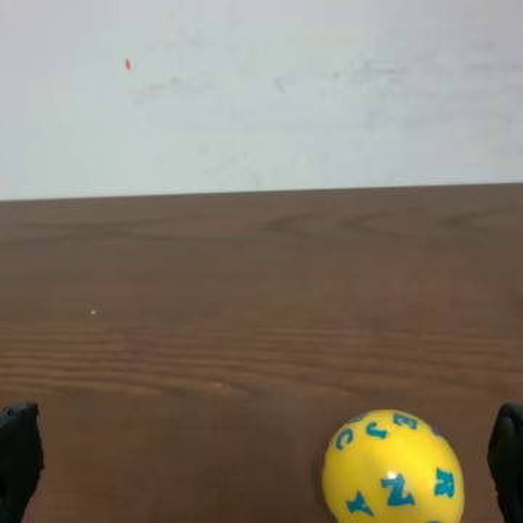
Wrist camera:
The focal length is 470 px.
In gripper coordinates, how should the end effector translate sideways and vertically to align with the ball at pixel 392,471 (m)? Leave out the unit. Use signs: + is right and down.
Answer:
(0.058, 0.096)
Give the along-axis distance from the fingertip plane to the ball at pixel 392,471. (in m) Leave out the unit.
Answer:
0.070
